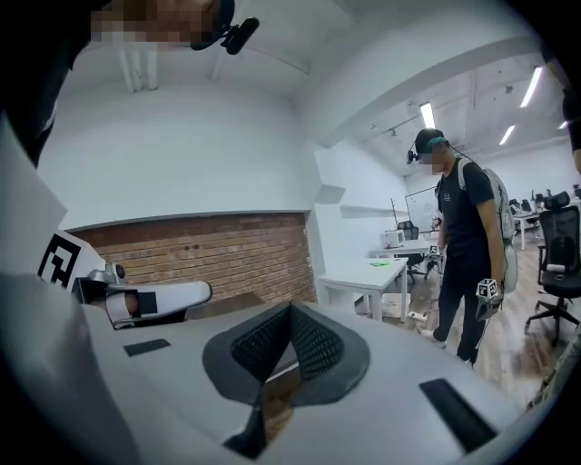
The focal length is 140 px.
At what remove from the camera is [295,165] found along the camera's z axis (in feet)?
4.383

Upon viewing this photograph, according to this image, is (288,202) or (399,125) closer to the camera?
(288,202)

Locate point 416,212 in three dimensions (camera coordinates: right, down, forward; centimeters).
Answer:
(280.9, -49.2, 243.5)

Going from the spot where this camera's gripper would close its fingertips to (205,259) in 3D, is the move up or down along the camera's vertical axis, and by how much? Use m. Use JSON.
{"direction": "down", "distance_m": 0.125}

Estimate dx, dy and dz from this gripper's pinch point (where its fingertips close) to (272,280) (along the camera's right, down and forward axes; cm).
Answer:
(-15.0, 34.6, 107.0)

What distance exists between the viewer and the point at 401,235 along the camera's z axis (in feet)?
6.262

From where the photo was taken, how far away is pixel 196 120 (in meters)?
0.820

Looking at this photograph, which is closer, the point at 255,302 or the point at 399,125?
the point at 255,302

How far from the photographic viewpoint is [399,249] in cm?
164.9

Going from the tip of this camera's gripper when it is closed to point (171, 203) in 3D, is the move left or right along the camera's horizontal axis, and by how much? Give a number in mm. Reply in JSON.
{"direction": "left", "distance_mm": 763}

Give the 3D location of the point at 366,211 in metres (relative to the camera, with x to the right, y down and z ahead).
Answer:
(1.329, -0.418, 2.228)

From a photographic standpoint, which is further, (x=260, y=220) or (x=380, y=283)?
(x=260, y=220)

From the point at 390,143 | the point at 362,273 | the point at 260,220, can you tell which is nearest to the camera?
the point at 362,273

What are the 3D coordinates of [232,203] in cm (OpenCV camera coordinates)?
(-42.0, -22.6, 94.5)

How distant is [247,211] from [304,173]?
0.740 metres

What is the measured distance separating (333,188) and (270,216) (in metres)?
0.693

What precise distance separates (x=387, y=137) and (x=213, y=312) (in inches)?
160.76

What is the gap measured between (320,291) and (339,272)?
0.328m

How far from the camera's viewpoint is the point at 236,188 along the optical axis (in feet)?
3.196

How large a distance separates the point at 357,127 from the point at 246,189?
122.2 centimetres

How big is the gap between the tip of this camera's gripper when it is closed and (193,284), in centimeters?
9.2

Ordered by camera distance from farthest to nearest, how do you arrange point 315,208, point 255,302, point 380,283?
point 315,208, point 255,302, point 380,283

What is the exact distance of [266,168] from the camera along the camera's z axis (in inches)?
44.91

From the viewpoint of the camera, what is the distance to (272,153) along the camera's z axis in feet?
3.945

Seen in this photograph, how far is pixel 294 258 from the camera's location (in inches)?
52.48

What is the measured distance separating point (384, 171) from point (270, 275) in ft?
12.654

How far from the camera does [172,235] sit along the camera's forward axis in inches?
31.34
